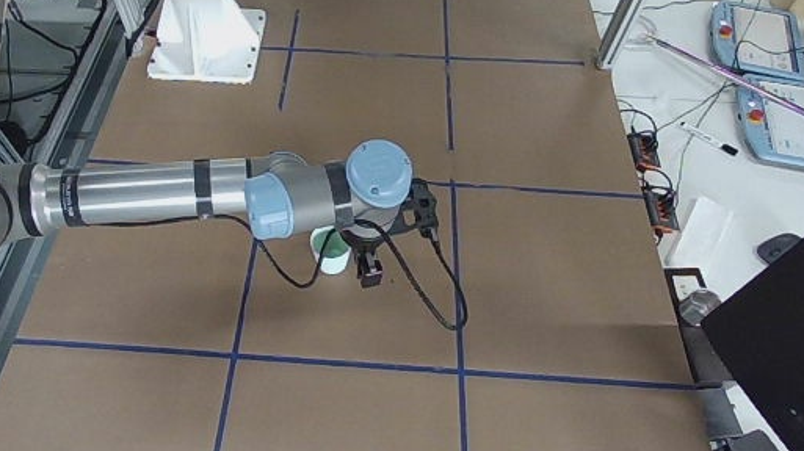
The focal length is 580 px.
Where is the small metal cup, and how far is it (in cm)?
(696, 306), 108.8 cm
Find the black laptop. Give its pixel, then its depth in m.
(779, 343), 0.841 m
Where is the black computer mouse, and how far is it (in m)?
(768, 251), 1.228 m
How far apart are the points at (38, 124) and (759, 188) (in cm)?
240.0
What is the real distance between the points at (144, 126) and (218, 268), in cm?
43.0
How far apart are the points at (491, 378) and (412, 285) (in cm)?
21.4
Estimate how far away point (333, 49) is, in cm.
148.3
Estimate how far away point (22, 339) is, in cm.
103.8
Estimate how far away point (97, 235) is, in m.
1.16
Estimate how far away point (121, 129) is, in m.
1.32
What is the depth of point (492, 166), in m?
1.27
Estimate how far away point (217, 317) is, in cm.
106.5
